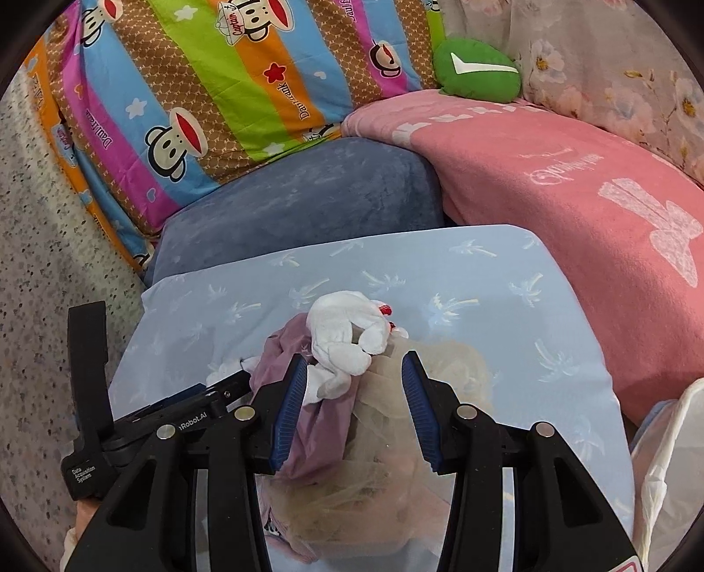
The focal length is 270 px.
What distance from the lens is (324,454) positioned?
13.1 centimetres

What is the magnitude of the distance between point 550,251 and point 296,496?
431 millimetres

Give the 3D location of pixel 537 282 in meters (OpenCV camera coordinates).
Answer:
(0.203, -0.015, 0.253)

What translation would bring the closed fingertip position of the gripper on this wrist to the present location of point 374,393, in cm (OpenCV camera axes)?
(1.0, 1.8, 1.6)

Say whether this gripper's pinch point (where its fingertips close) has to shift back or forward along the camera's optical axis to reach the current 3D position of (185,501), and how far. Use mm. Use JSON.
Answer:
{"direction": "back", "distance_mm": 80}

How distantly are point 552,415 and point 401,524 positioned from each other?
14.4 cm

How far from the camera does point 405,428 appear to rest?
132 mm

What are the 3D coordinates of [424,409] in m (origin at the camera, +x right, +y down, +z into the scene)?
(0.024, 0.039, 0.085)

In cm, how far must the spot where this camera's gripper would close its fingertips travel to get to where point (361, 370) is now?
1.2

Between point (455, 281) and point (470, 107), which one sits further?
point (470, 107)

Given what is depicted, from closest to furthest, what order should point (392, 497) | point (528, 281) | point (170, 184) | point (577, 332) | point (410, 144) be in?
1. point (392, 497)
2. point (577, 332)
3. point (528, 281)
4. point (410, 144)
5. point (170, 184)

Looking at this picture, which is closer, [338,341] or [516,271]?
[338,341]

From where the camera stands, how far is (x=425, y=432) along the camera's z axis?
8.0 cm

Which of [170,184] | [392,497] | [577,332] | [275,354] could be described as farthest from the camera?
[170,184]

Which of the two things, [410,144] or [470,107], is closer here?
[410,144]

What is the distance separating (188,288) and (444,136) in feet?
1.931

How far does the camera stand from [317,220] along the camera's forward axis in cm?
54.9

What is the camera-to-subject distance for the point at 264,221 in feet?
1.704

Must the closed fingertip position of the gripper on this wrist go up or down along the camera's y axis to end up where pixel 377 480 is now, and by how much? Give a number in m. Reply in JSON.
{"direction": "down", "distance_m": 0.063}

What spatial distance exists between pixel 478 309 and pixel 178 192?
84.3cm

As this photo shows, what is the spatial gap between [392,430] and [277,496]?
0.086 m

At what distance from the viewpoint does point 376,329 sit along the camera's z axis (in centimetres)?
15.6

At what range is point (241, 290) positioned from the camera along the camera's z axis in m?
0.361

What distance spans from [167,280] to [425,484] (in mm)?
548

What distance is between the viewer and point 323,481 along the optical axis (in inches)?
4.96

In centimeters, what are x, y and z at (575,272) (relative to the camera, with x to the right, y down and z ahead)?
(31.8, -3.4, 29.6)

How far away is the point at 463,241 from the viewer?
0.323 meters
